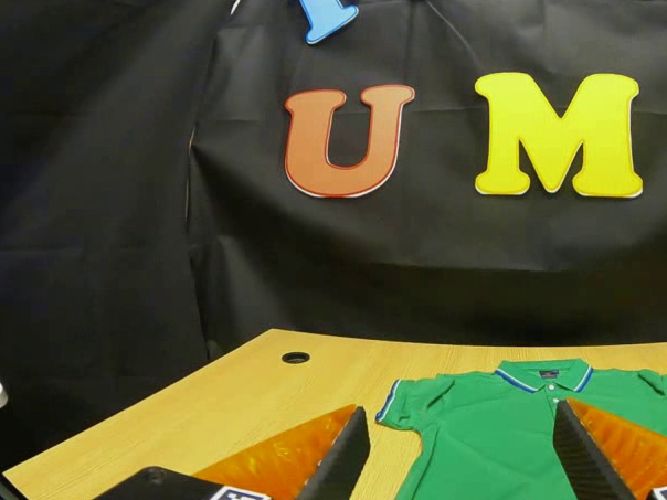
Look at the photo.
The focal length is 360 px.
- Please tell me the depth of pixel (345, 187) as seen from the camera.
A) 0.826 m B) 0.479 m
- A)
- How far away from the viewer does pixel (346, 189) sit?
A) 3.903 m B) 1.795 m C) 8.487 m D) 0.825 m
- D)
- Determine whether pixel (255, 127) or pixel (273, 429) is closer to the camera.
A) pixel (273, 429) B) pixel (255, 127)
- A)
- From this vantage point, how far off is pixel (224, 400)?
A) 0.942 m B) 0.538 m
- B)
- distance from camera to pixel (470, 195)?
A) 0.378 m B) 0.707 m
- B)
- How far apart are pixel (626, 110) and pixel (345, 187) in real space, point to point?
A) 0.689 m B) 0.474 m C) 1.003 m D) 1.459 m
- A)
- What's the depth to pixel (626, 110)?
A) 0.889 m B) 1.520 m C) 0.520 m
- C)
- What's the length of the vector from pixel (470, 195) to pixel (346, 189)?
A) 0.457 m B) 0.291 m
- B)
